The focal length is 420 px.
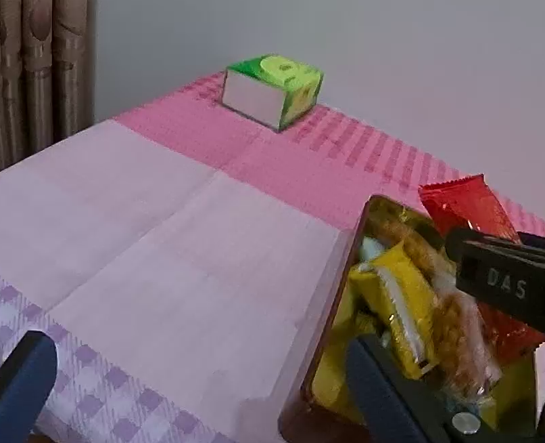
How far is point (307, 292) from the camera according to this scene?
1.118ft

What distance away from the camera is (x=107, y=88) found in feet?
2.849

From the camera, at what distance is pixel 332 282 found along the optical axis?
35.7 cm

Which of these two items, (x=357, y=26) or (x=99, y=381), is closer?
(x=99, y=381)

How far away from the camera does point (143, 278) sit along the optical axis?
30.4cm

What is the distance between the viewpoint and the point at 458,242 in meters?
0.207

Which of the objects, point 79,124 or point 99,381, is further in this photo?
point 79,124

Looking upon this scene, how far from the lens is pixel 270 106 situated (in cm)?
53.6

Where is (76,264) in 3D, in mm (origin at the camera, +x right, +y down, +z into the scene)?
(-149, 34, 293)

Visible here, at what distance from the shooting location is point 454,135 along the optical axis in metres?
0.610

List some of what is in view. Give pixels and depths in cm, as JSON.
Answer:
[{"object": "tin", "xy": [332, 312], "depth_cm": 26.3}]

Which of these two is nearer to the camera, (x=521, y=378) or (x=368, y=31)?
(x=521, y=378)

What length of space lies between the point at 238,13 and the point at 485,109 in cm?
43.9

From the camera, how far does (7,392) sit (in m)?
0.071

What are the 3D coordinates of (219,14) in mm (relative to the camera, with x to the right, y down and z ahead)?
(-83, -368, 673)

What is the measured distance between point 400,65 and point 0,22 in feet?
2.349

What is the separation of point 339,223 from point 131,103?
0.635 m

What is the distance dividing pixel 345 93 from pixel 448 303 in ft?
1.476
